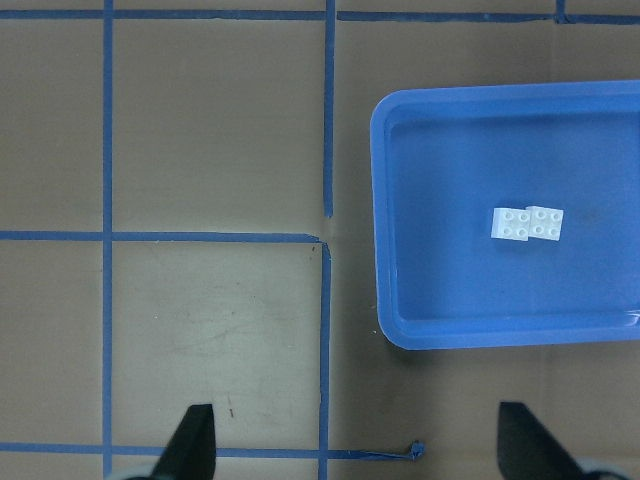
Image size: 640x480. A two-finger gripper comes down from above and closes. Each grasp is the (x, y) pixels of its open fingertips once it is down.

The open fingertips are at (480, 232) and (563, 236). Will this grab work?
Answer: Yes

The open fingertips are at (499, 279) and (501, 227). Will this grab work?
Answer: No

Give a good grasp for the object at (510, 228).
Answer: [[523, 197], [523, 249]]

